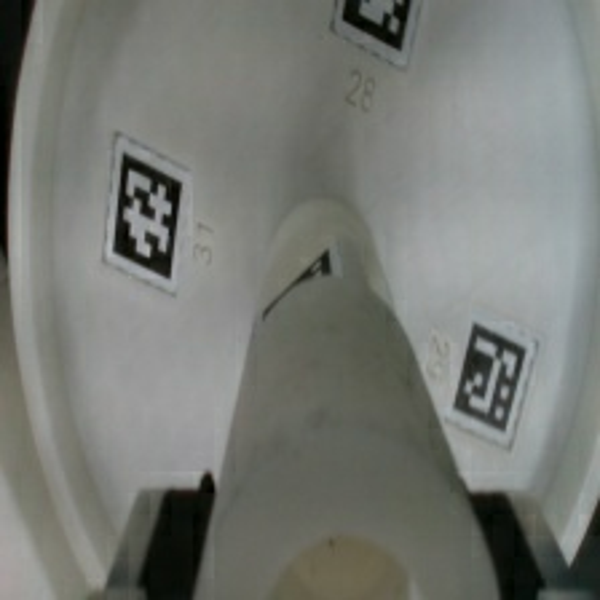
Input: The point at (301, 28) to the point at (295, 207), how far?
A) 0.033 meters B) 0.048 meters
Output: A
Input: The point at (306, 65) to the point at (170, 124), how far?
A) 0.047 meters B) 0.027 meters C) 0.015 meters D) 0.082 meters
Output: A
Input: The point at (306, 30) to the point at (129, 352), how far?
A) 0.365 meters B) 0.181 meters C) 0.090 meters
Output: C
Input: How far does the point at (553, 344) lie from the point of view of this shot?
A) 0.102 meters B) 0.153 meters
Output: B
Input: I want to know how far the point at (295, 207) is from the camera.
A) 0.243 meters B) 0.403 meters C) 0.146 meters D) 0.088 meters
Output: C
Input: So how far away from us is the point at (306, 65) in this picture?
A) 0.087 meters B) 0.139 meters C) 0.054 meters
Output: B
Input: What's the range from the camera to the point at (129, 352)?
A) 0.155 meters B) 0.092 meters
Output: A
